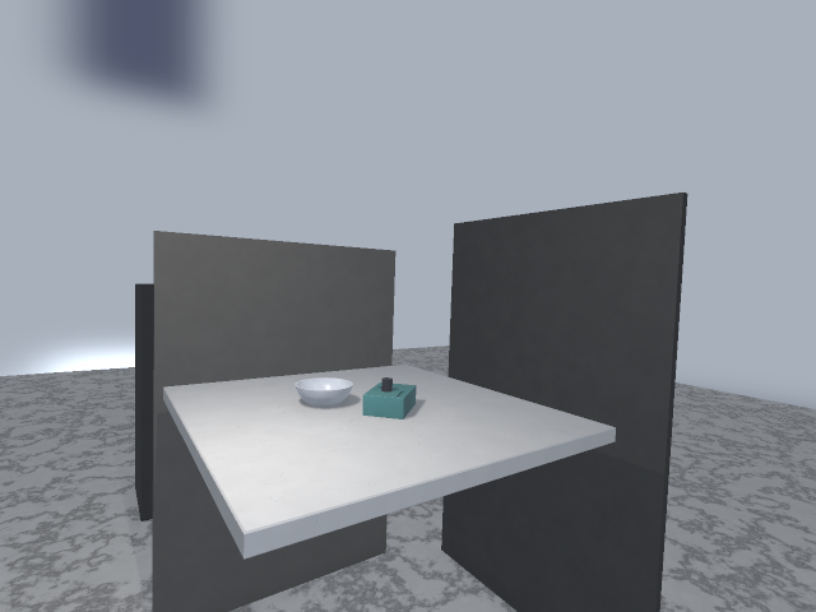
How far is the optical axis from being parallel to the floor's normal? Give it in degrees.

87

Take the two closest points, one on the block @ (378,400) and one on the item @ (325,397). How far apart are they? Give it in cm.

4.3

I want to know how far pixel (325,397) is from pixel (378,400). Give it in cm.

11.0

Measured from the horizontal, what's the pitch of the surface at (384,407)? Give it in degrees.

90

